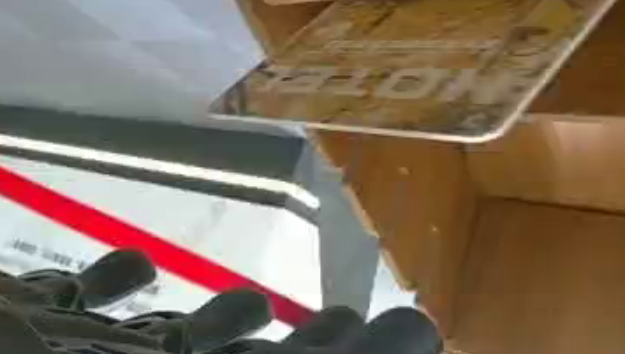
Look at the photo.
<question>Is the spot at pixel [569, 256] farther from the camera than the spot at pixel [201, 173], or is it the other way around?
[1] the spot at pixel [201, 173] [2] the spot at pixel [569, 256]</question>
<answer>[1]</answer>
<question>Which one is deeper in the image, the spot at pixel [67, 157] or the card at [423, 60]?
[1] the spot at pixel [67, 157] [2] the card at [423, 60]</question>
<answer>[1]</answer>
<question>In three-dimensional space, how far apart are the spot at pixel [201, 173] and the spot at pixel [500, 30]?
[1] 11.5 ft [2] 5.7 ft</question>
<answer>[1]</answer>
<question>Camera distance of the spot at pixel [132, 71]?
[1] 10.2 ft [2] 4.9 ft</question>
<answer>[1]</answer>
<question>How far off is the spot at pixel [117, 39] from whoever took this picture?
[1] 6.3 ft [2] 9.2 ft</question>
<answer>[2]</answer>
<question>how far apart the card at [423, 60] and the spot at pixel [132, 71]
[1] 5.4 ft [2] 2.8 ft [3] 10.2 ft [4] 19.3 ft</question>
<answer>[3]</answer>
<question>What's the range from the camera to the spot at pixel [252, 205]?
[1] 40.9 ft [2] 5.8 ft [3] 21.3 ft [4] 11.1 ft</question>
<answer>[4]</answer>
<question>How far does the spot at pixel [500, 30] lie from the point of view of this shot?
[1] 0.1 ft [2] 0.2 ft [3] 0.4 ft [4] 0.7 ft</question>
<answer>[3]</answer>
